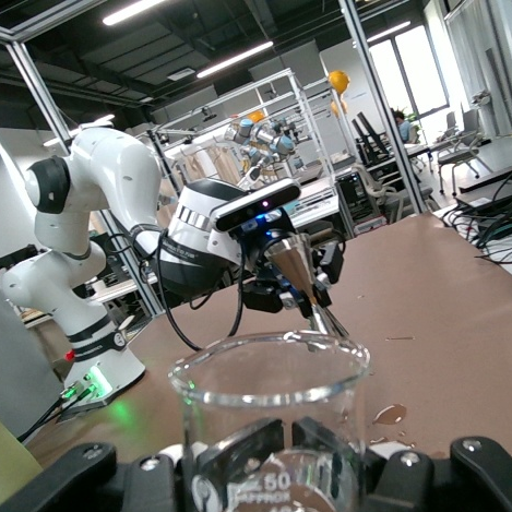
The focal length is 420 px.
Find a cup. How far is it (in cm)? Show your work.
Location: (271, 401)
Endpoints: (183, 427), (364, 427)
Size in pixels = 364 - 183 = 181 px
Actual size ≈ 4.7 cm
Depth = focal length * actual size / size in pixels = 420 * 4.7 / 181 = 10.9 cm
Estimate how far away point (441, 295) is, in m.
0.905
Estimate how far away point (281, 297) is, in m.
0.481
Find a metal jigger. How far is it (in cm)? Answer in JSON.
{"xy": [290, 256], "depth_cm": 45.3}
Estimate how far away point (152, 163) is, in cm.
72.0
